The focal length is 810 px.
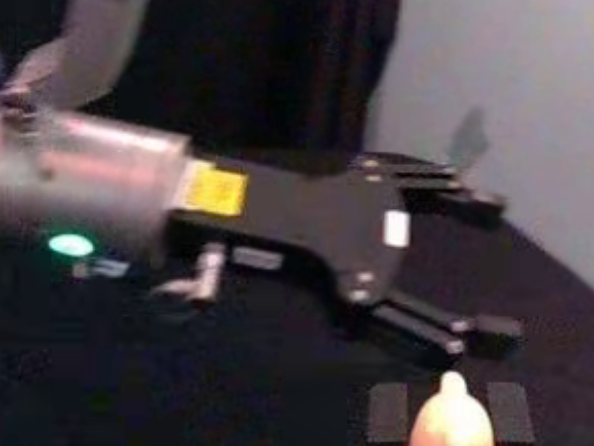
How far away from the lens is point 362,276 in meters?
0.327

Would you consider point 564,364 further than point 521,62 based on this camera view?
No

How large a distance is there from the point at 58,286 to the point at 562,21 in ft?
1.467

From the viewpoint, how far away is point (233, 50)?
3.186 feet

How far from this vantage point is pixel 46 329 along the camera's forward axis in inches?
19.55

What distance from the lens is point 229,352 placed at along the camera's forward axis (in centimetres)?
49.4

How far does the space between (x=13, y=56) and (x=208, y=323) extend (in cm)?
52.2

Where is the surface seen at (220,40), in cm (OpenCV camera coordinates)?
(-8.8, -21.7, 96.1)

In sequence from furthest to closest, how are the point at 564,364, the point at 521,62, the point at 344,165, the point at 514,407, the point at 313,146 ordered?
the point at 313,146 > the point at 344,165 > the point at 521,62 > the point at 564,364 > the point at 514,407

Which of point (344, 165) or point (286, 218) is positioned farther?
point (344, 165)

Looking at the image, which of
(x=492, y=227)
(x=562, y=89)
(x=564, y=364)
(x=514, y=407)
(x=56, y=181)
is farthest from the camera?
(x=562, y=89)

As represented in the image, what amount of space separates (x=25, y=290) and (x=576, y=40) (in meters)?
0.457

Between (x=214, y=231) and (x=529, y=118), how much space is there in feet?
1.506

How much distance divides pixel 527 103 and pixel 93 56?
51.2cm

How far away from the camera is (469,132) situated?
0.809 meters

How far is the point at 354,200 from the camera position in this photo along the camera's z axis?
1.173 ft

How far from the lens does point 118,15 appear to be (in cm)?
27.5

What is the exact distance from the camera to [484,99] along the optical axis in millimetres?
782

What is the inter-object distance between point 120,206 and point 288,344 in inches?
8.10

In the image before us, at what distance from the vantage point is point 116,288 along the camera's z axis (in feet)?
1.789

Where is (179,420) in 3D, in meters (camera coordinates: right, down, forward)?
(-0.058, 0.100, 0.436)

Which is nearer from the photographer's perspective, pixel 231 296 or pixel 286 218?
pixel 286 218

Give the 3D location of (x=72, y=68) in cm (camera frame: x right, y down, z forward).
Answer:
(-7.9, -5.5, 29.6)
